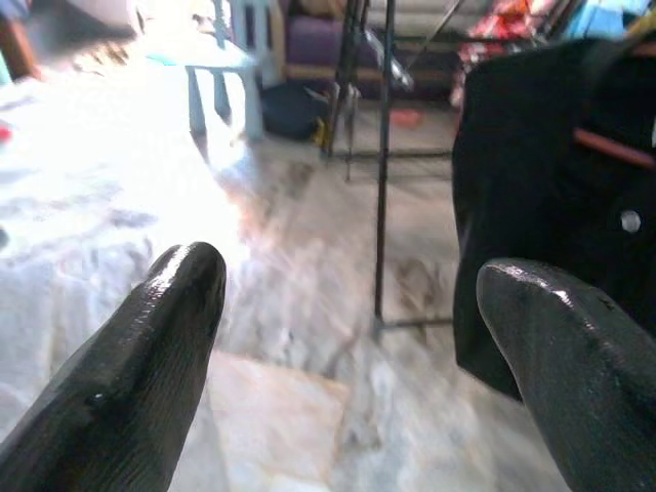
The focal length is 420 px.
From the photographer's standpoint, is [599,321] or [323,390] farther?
[323,390]

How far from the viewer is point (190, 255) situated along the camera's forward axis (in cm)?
8.5

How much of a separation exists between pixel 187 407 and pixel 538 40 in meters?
1.383

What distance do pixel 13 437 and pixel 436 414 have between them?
2.973ft

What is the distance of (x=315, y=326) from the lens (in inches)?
39.63

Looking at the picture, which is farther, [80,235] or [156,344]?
[80,235]

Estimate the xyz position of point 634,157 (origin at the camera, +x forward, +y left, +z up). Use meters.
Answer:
(0.346, -0.252, 0.073)

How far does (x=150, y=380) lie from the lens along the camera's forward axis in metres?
0.062

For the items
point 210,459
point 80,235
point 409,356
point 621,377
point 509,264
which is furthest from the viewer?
point 80,235

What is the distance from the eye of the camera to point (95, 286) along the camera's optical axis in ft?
3.450

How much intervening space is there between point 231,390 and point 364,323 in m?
0.345

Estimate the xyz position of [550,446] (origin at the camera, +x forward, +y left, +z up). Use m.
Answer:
(0.077, -0.040, -0.037)

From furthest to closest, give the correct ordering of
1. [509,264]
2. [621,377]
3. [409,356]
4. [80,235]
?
[80,235]
[409,356]
[509,264]
[621,377]

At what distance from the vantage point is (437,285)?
1.135 meters

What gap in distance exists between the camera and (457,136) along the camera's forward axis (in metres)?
0.425

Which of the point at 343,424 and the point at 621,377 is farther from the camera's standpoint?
the point at 343,424

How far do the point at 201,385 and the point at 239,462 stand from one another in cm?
78.8

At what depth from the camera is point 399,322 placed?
98.6 centimetres

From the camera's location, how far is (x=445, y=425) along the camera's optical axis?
843 millimetres

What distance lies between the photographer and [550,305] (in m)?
0.076

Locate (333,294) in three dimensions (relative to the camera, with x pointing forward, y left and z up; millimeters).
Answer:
(1087, -1, -130)

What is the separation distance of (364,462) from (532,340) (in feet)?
2.640

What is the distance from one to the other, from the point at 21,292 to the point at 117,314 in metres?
1.209
